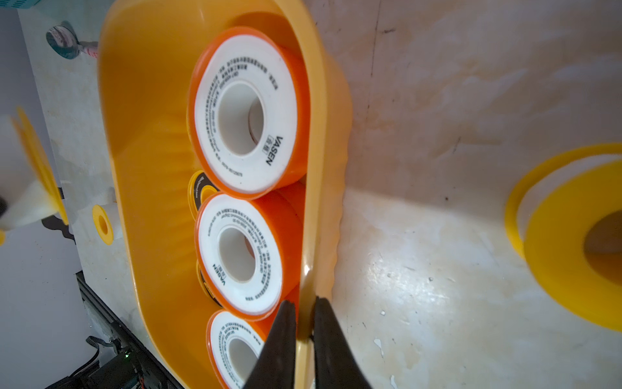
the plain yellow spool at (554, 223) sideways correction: 0.087 m right
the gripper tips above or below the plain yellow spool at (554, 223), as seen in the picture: below
